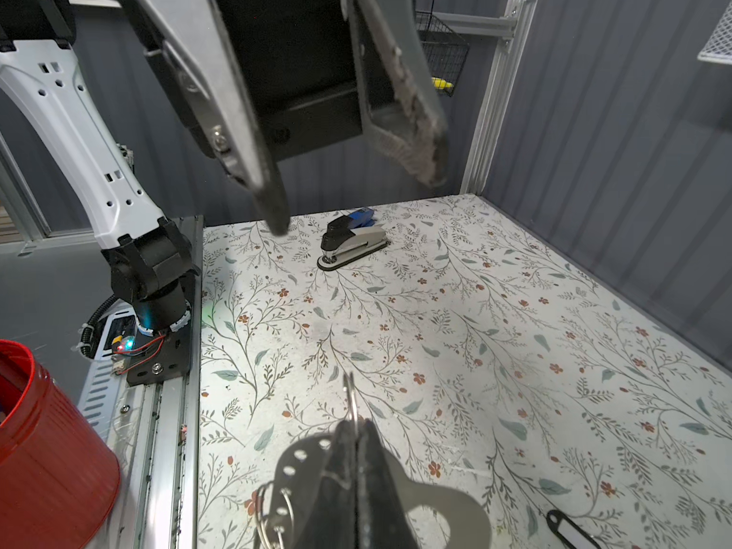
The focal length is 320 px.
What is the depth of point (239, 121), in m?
0.07
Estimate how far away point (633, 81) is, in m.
0.56
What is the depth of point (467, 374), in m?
0.44
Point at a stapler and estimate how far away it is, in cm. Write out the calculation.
Position in the image: (353, 236)
Opposite edges: (337, 217), (356, 259)
Size in the image = sqrt((356 - 337)^2 + (259 - 217)^2) = 46 px
Actual size: about 8.8 cm
Distance = focal length * actual size / size in the image = 320 * 8.8 / 46 = 61.2 cm
